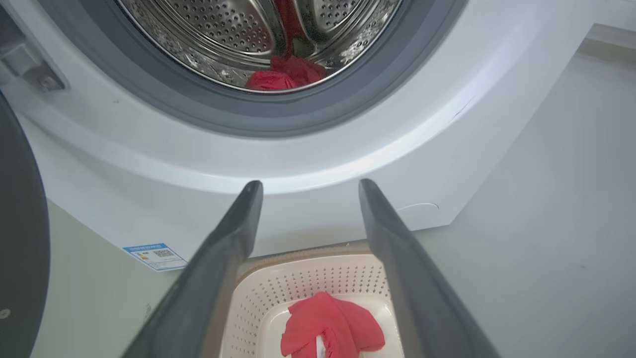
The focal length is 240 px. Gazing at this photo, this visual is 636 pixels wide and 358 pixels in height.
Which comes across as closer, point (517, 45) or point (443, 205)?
point (517, 45)

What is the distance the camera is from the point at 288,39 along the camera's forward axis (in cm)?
57.5

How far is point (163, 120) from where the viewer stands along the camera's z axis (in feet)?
0.837

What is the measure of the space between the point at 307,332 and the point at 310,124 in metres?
0.290

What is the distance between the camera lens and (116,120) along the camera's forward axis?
0.245 m

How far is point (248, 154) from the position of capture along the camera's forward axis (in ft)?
1.006

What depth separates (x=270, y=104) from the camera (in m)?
0.307

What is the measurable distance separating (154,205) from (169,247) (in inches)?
4.92

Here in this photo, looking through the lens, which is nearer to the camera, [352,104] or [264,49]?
[352,104]

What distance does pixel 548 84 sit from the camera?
0.264 meters

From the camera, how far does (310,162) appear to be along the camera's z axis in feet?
1.081

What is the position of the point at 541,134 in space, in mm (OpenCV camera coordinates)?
(673, -118, 713)

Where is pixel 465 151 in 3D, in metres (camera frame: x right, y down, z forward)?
(0.202, -0.029, 0.331)

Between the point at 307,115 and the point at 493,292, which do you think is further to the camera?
the point at 493,292

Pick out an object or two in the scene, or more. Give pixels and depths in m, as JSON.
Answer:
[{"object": "steel drum", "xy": [224, 30], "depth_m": 0.545}]

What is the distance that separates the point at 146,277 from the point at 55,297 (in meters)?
0.199

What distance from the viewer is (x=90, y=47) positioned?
0.192 m

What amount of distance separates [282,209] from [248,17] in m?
0.436
